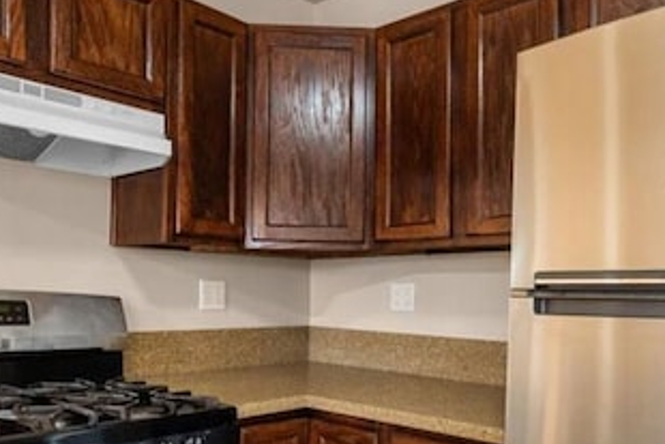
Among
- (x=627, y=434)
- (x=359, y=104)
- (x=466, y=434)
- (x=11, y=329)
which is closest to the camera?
(x=627, y=434)

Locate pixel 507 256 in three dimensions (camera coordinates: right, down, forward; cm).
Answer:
(62, 13, 231)

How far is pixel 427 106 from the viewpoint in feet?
7.34

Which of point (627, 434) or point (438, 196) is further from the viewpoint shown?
point (438, 196)

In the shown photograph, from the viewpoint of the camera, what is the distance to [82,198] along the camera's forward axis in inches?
89.6

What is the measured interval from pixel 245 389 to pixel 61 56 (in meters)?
1.11

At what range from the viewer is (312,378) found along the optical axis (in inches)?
94.4

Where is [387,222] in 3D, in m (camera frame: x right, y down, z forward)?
(0.19, 0.01, 2.31)

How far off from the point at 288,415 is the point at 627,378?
41.0 inches

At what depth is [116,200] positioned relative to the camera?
91.9 inches

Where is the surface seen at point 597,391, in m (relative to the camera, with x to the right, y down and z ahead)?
(0.57, 0.36, 1.35)

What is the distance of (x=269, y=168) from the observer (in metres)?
2.39

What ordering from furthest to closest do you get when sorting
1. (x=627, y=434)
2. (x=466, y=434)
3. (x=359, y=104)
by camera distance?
(x=359, y=104), (x=466, y=434), (x=627, y=434)

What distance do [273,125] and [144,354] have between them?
94cm

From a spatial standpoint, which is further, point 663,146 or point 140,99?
point 140,99

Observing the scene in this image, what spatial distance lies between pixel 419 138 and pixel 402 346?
85cm

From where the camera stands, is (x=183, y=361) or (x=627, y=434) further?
(x=183, y=361)

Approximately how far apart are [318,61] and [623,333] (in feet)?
4.99

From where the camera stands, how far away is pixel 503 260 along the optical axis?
7.65 feet

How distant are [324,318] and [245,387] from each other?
841 mm

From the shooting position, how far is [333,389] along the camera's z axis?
213cm

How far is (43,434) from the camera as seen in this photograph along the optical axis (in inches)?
53.4

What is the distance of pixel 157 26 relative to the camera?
217cm
